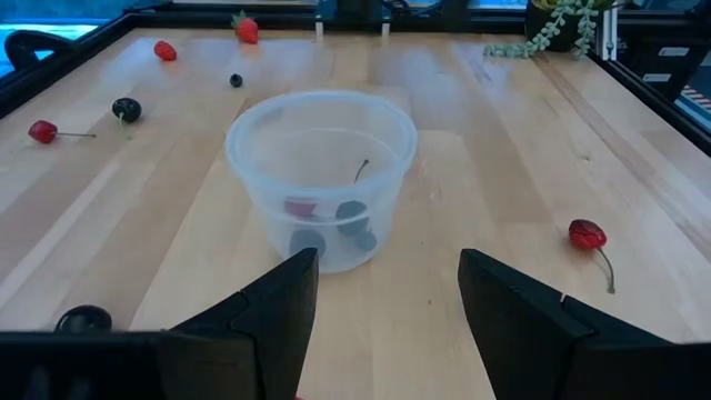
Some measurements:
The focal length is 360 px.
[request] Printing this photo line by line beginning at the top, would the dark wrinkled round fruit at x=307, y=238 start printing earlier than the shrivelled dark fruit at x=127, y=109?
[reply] no
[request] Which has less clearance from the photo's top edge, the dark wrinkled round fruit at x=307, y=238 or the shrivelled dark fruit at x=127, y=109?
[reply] the shrivelled dark fruit
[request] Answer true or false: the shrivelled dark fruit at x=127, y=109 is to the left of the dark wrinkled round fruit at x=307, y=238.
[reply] true
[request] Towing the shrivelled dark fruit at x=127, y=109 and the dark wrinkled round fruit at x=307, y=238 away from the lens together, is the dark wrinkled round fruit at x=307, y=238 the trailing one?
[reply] yes
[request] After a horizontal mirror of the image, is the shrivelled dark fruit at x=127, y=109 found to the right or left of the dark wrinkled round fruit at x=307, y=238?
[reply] right
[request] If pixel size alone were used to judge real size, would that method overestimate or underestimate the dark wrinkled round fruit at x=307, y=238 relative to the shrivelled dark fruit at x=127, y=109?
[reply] overestimate
